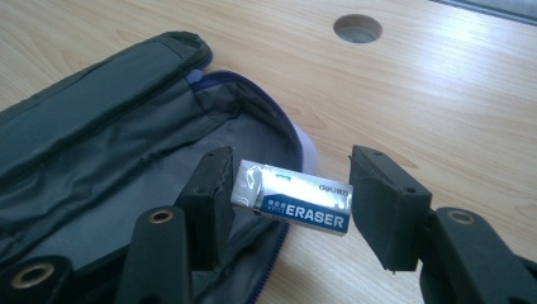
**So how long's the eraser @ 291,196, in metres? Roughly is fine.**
0.04 metres

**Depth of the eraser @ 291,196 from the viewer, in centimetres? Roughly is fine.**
8 centimetres

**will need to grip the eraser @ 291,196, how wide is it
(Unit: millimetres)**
15 millimetres

